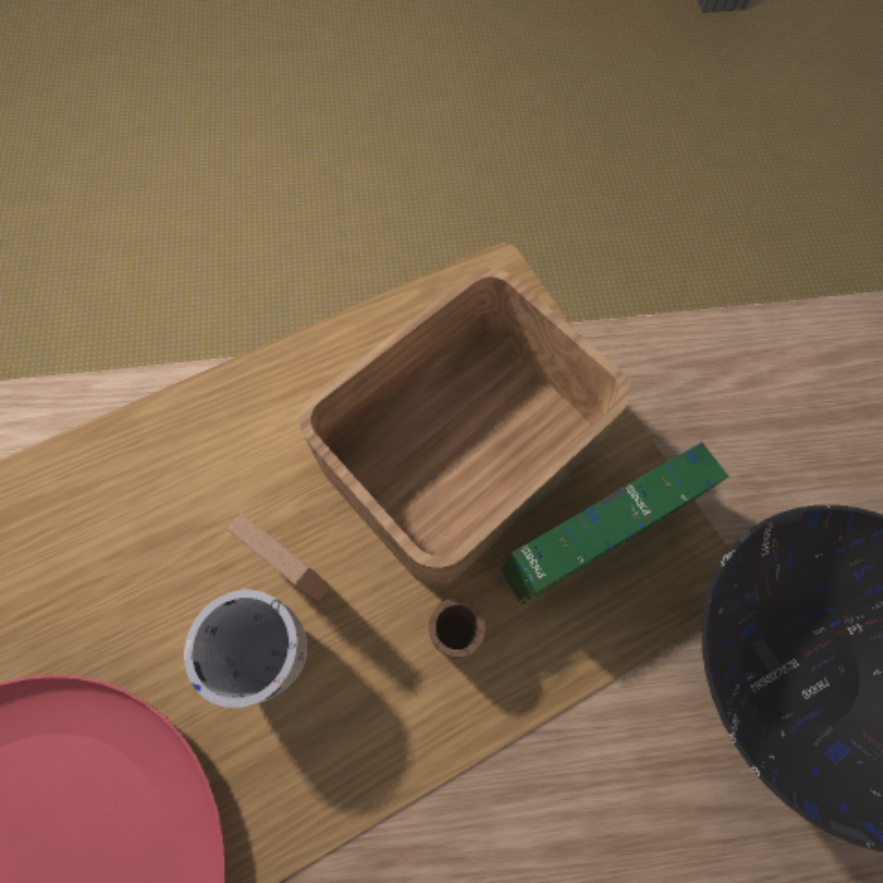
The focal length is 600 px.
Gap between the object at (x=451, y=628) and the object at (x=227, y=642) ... 8.1 centimetres
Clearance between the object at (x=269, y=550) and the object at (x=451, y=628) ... 7.9 centimetres
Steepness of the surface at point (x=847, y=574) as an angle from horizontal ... 48°
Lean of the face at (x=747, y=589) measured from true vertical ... 43°
